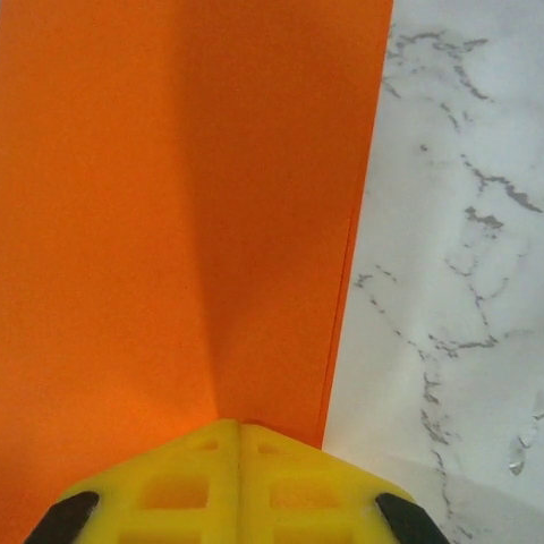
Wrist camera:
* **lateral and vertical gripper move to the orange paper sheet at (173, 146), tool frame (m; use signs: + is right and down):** (-0.015, -0.056)
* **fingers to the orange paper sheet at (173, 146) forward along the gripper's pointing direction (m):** 0.034
